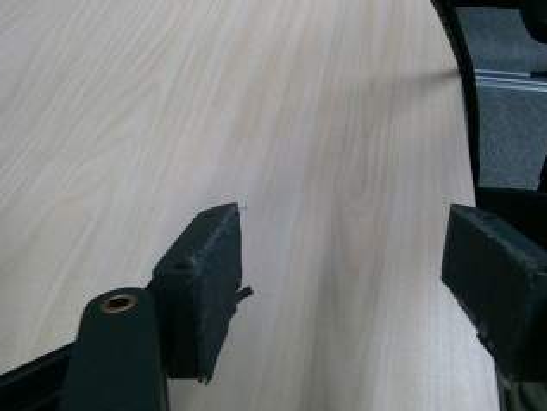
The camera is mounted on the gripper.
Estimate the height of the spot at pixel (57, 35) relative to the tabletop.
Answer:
about 0 millimeters
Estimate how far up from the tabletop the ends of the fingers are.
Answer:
about 91 millimeters
